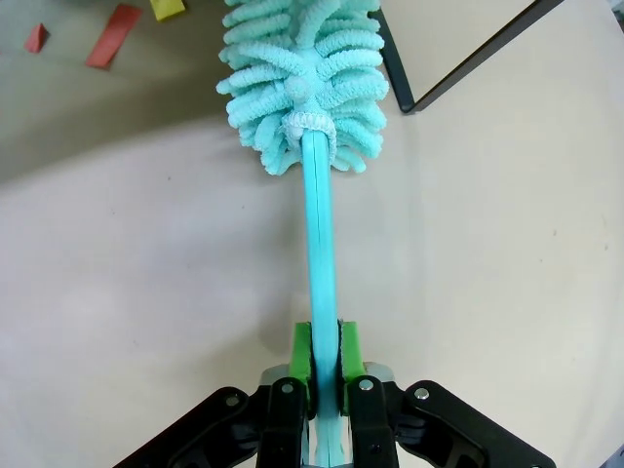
| point (312,42) observed depth (cm) | 12.2 |
| point (365,15) rearward offset from point (430,390) (cm) | 3.0 |
| depth at the soft duster at (302,77) (cm) | 12.4 |
| the thin teal duster handle at (321,245) camera range (cm) | 12.9 |
| depth of point (55,372) (cm) | 16.6 |
| point (236,350) depth estimate (cm) | 19.0 |
| depth reading for point (535,182) (cm) | 23.6 |
